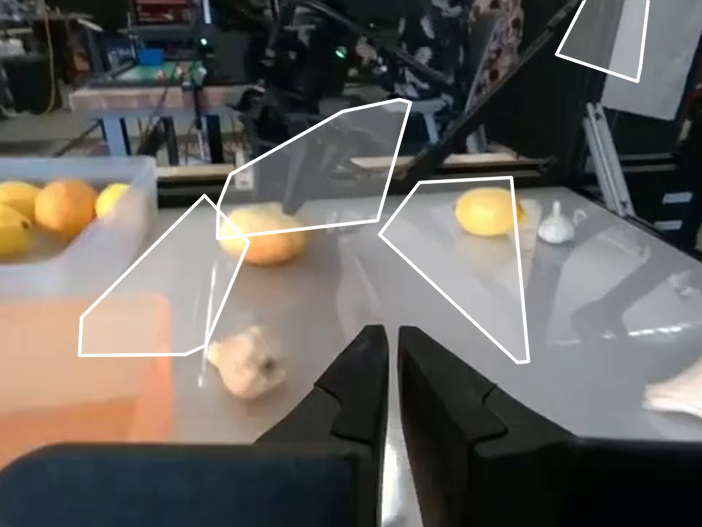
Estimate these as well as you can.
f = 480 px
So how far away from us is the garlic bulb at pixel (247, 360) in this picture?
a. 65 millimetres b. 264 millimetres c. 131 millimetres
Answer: b
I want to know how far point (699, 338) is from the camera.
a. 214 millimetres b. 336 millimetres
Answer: b
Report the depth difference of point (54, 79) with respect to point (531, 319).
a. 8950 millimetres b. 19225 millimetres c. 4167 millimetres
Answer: c
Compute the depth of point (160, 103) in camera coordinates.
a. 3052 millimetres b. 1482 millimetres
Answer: b
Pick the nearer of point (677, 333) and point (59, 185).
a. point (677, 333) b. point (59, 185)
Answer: a
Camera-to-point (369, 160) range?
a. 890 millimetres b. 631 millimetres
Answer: b
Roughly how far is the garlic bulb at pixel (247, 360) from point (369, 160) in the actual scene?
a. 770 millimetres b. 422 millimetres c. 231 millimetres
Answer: b
